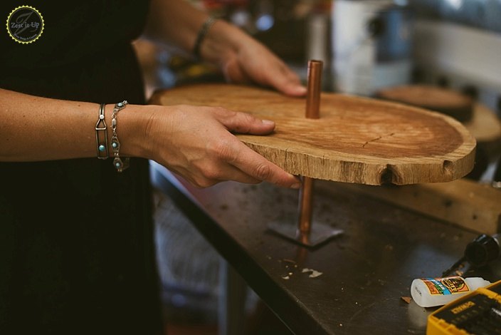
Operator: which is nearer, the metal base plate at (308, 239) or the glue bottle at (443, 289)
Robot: The glue bottle
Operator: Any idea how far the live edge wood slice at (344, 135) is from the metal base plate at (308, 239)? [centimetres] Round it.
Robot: 14cm
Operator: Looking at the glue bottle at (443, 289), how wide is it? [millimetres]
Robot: 26mm
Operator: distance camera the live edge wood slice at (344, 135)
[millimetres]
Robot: 932mm
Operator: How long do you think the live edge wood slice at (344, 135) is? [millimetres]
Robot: 347mm
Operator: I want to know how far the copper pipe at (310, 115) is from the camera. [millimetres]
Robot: 993mm
